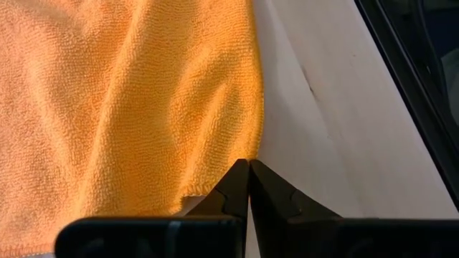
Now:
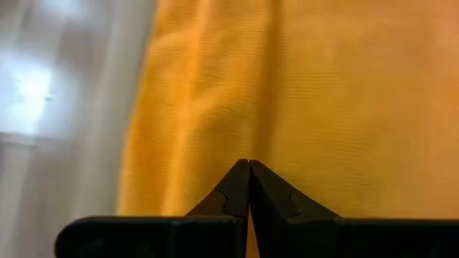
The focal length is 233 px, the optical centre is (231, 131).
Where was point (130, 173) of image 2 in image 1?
out of view
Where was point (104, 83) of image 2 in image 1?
out of view
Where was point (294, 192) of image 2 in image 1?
on the gripper
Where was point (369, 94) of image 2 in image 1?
[83, 110]
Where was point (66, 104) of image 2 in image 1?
out of view
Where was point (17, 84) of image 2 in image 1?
out of view
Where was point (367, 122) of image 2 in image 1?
[85, 134]
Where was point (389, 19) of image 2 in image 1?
[87, 43]
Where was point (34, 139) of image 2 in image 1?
out of view
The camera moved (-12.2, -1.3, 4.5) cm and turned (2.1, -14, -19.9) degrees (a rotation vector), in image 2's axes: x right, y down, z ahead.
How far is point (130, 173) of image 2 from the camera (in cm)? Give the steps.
Same point in image 1: out of view, so can't triangulate
Estimated depth ≈ 13.8 cm
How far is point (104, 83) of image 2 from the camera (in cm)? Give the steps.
Same point in image 1: out of view, so can't triangulate
Estimated depth ≈ 16.1 cm
